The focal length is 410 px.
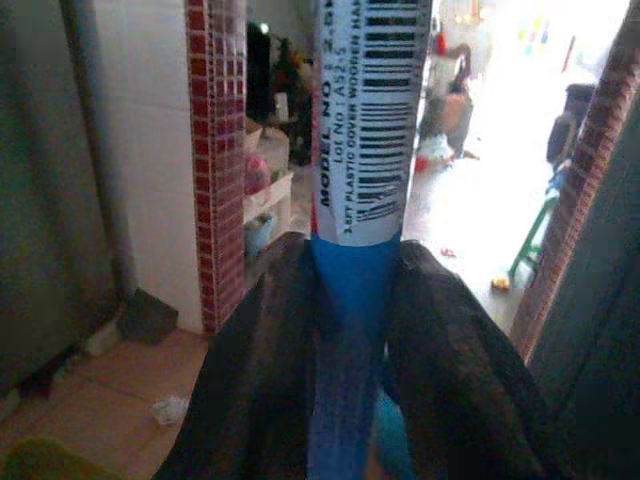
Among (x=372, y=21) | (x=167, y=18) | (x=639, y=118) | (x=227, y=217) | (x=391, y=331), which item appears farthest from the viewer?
(x=227, y=217)

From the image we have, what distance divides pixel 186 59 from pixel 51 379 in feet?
2.932

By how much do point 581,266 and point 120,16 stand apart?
1.198 meters

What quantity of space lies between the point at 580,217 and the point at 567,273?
4.92 inches

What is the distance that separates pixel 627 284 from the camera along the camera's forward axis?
0.824 metres

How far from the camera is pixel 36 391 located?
40.47 inches

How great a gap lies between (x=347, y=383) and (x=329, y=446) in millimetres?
23

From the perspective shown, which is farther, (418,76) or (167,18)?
(167,18)

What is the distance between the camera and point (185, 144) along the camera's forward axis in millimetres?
1036

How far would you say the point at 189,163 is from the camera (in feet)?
3.452

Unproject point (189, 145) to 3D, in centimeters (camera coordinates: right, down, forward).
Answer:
(-33.3, -22.6, 103.1)

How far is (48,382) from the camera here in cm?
105.4

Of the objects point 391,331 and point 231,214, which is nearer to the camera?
point 391,331

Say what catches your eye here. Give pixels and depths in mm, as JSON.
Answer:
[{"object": "white barcode label", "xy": [370, 110], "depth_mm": 67}]

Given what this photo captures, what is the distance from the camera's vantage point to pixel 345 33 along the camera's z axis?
0.063 meters

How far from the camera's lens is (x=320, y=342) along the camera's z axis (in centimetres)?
9.1

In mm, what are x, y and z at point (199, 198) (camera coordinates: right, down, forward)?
(-322, -95, 1081)

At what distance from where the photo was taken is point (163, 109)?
102.1 cm
